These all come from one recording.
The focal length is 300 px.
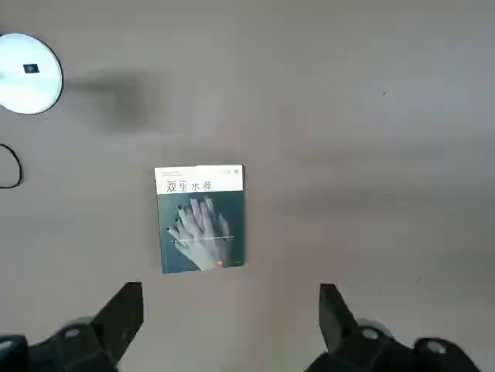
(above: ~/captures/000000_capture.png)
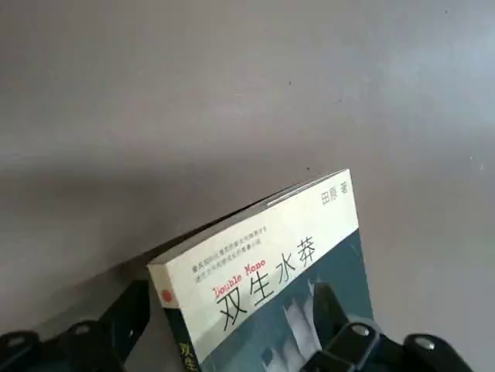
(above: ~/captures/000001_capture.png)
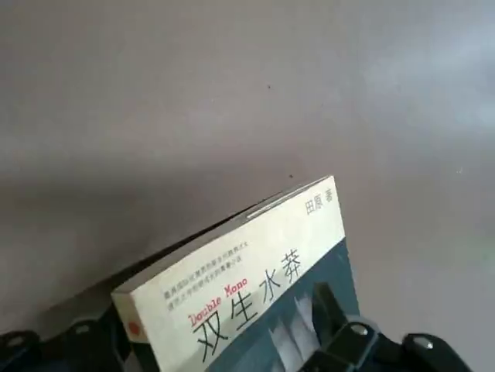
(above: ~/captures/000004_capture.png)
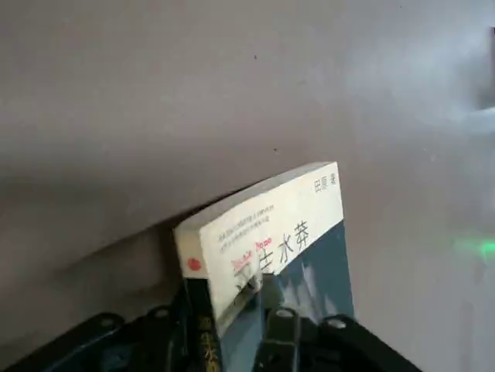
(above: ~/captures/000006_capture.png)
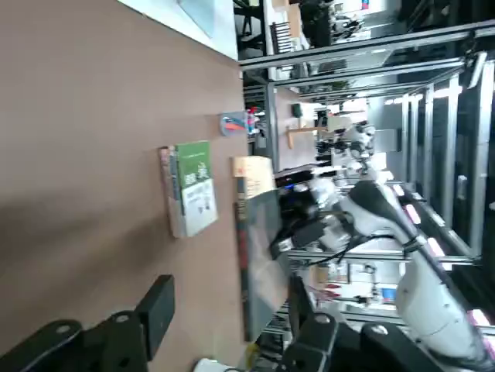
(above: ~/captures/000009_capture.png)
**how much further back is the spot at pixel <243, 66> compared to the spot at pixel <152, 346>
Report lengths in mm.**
1178 mm

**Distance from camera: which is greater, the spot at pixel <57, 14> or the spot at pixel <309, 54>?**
the spot at pixel <309, 54>

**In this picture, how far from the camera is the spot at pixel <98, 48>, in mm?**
550 mm

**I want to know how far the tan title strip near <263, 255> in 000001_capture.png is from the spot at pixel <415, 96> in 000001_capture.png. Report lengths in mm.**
270 mm

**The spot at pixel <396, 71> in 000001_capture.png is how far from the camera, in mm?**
302 mm

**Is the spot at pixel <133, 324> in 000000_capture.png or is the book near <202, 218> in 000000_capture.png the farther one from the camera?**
the book near <202, 218> in 000000_capture.png

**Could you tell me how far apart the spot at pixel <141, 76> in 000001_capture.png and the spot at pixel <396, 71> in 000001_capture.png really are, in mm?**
260 mm

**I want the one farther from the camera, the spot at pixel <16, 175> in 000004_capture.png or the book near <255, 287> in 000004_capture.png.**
the book near <255, 287> in 000004_capture.png

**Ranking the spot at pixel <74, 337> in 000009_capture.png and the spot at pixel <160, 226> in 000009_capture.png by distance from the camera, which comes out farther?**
the spot at pixel <160, 226> in 000009_capture.png

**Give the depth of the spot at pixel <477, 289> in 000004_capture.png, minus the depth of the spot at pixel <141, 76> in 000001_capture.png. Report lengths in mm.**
310 mm

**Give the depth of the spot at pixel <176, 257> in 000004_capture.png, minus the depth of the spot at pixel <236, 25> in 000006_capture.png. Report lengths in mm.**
-58 mm

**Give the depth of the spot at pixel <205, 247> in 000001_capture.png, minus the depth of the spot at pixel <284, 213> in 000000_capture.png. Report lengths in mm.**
-464 mm

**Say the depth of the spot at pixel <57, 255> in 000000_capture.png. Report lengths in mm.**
625 mm

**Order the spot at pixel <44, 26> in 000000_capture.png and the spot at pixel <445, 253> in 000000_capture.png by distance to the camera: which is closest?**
the spot at pixel <44, 26> in 000000_capture.png

